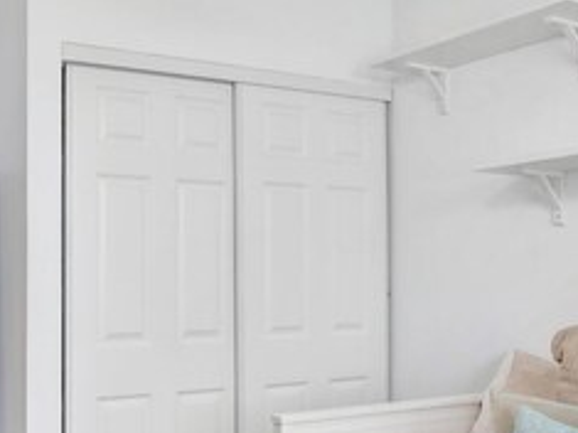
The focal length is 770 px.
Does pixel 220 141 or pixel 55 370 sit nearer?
pixel 55 370

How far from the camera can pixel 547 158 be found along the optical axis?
275cm

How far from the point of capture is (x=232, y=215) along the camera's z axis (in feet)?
9.87

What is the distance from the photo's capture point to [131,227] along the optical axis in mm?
2731

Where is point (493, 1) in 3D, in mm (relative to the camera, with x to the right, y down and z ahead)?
(700, -766, 3235)

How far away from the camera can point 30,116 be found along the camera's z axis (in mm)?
2501

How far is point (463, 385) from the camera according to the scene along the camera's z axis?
3.18 metres

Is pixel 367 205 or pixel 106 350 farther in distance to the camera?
pixel 367 205

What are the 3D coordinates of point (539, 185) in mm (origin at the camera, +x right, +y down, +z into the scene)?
(831, -85, 3011)

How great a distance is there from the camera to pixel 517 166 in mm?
2821

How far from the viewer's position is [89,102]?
2685 millimetres

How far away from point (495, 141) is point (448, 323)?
71cm

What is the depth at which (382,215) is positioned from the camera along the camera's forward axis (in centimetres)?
351

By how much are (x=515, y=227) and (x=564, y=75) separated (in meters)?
0.53

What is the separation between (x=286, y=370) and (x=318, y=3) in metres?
1.49

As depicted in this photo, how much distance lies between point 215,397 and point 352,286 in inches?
31.9

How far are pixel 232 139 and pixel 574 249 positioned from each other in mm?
1235

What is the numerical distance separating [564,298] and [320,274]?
2.83ft

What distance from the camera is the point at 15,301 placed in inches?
99.4

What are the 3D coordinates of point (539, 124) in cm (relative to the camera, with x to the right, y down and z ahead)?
(83, -30, 305)
